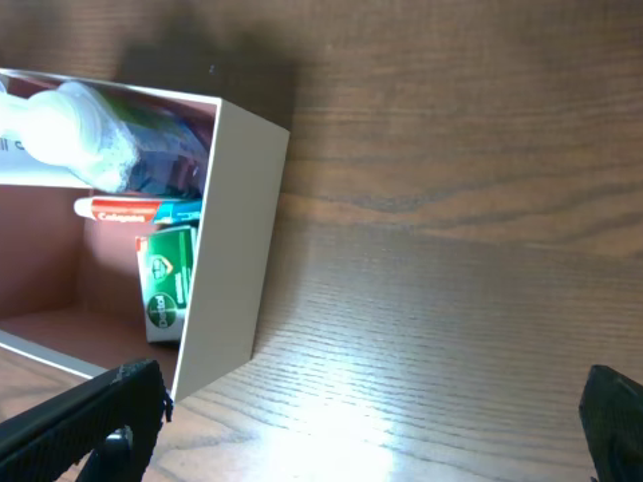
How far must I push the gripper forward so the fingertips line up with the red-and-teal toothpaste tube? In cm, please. 26.5 centimetres.
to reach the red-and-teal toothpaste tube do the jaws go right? No.
